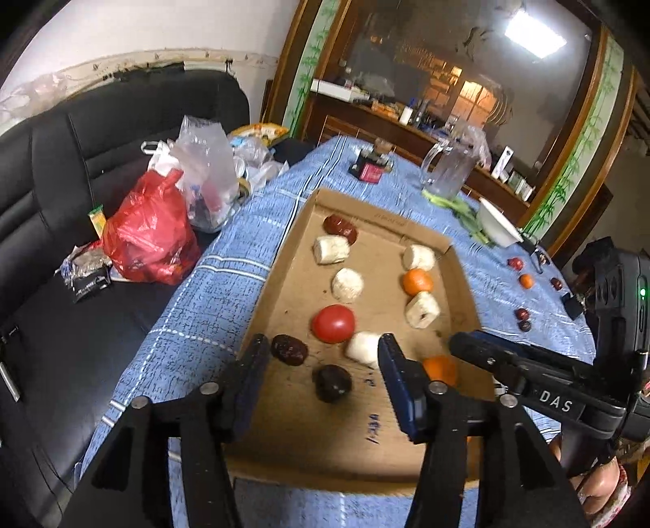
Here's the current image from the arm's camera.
Which way would a fan aimed from the orange seen at x=416, y=281 at the dark fruit seen at x=287, y=349 push the air, left or right as seen by the camera? -> Left.
Exchanging the orange seen at x=416, y=281 with the dark fruit seen at x=287, y=349, does the orange seen at x=416, y=281 travel toward the image's right or left side? -> Left.
